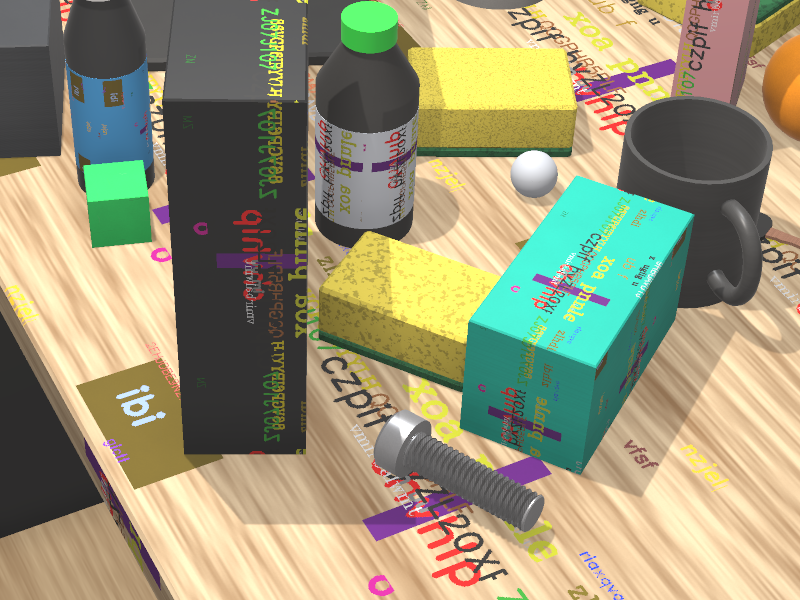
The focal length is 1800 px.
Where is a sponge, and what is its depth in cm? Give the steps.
Position in the image: (403, 307)
Opposite edges: (383, 362), (422, 249)
Apparent size = sqrt((422 - 383)^2 + (362 - 249)^2) = 120 px
Actual size ≈ 6.4 cm
Depth = focal length * actual size / apparent size = 1800 * 6.4 / 120 = 96.0 cm
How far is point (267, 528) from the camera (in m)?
0.86
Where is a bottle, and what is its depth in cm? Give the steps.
Position in the image: (366, 130)
Opposite edges: (315, 122), (417, 126)
Apparent size = sqrt((417 - 315)^2 + (126 - 122)^2) = 102 px
Actual size ≈ 5.5 cm
Depth = focal length * actual size / apparent size = 1800 * 5.5 / 102 = 97.1 cm
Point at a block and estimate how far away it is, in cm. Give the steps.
Position in the image: (117, 203)
Opposite edges: (114, 163), (122, 244)
Apparent size = sqrt((122 - 114)^2 + (244 - 163)^2) = 81 px
Actual size ≈ 4.5 cm
Depth = focal length * actual size / apparent size = 1800 * 4.5 / 81 = 100.0 cm
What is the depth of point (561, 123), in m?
1.07
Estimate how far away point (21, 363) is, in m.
1.76
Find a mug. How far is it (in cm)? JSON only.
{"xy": [715, 206], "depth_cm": 94.1}
